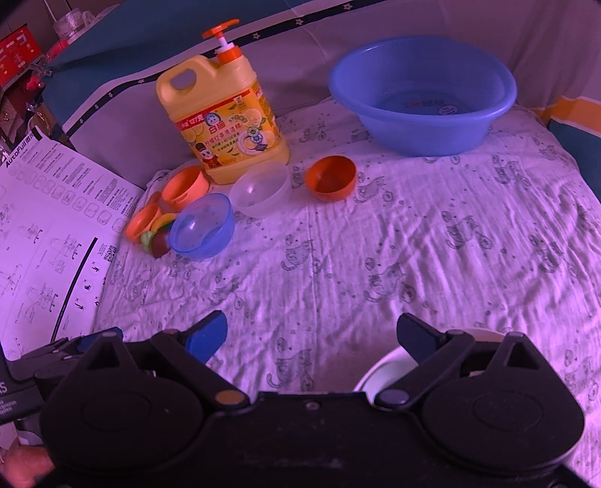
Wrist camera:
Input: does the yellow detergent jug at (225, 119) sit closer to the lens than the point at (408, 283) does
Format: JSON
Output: {"estimate": false}
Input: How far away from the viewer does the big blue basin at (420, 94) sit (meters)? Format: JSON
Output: {"estimate_m": 0.421}
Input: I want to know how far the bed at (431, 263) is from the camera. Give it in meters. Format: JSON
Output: {"estimate_m": 0.264}
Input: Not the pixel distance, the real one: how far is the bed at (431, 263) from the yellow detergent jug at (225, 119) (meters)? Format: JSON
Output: {"estimate_m": 0.333}
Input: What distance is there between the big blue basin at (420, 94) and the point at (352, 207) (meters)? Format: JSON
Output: {"estimate_m": 0.281}
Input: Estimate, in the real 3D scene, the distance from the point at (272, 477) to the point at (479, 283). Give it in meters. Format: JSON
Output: {"estimate_m": 0.261}
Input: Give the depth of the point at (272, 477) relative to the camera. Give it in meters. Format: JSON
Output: {"estimate_m": 0.035}
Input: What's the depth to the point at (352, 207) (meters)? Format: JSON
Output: {"estimate_m": 0.343}
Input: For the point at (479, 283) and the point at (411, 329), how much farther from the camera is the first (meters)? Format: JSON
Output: {"estimate_m": 0.119}
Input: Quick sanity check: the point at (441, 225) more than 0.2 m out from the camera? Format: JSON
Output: {"estimate": true}
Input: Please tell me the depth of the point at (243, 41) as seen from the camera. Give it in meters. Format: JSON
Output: {"estimate_m": 0.421}
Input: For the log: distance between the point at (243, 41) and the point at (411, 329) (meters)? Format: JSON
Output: {"estimate_m": 0.561}
